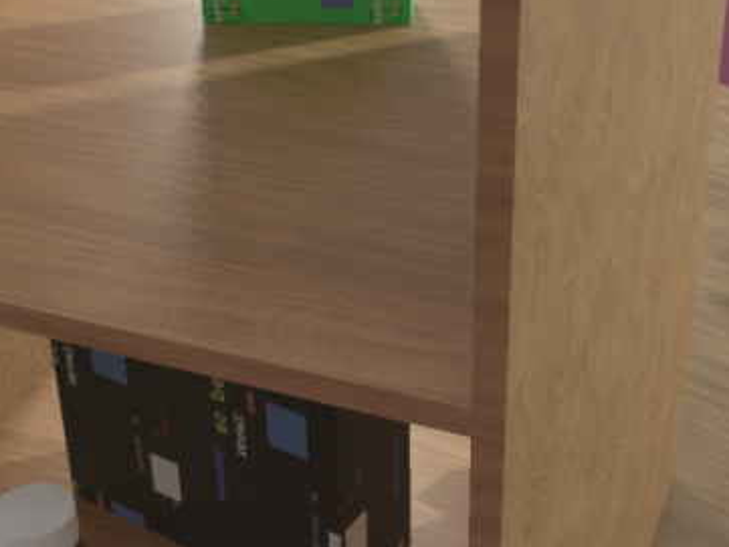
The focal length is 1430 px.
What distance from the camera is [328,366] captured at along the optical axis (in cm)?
37.2

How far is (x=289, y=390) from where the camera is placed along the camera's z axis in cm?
37.6

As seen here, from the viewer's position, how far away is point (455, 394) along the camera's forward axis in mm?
361

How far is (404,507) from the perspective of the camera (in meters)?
0.66

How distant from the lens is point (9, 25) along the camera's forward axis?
0.58 m

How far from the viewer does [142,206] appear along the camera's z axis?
1.466ft

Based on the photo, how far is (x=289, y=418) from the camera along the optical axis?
0.59 metres

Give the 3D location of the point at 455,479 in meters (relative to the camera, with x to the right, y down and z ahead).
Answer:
(0.045, 0.102, 0.714)

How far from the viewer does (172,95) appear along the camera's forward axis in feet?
1.70

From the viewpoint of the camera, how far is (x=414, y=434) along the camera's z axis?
2.444 feet
